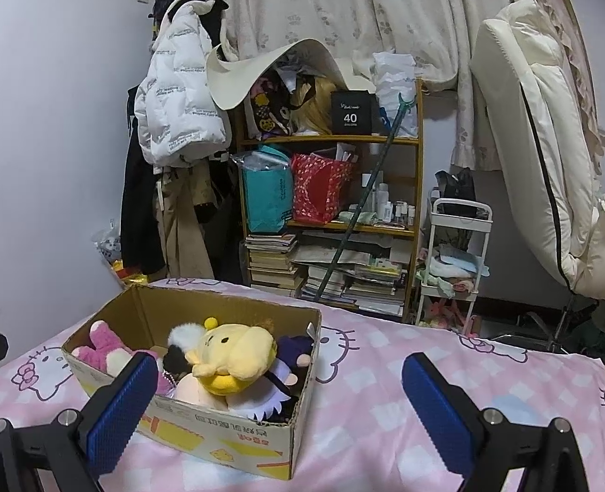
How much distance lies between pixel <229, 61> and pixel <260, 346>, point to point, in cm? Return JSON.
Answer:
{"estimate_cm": 130.0}
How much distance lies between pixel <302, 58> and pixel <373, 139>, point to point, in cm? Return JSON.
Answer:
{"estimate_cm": 44.1}
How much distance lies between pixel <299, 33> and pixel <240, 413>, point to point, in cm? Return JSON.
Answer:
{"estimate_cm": 145.4}
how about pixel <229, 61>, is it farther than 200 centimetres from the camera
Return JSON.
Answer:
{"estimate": false}
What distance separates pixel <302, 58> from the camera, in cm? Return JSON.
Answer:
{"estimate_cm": 96.6}
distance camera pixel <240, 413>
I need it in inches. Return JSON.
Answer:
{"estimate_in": 8.6}
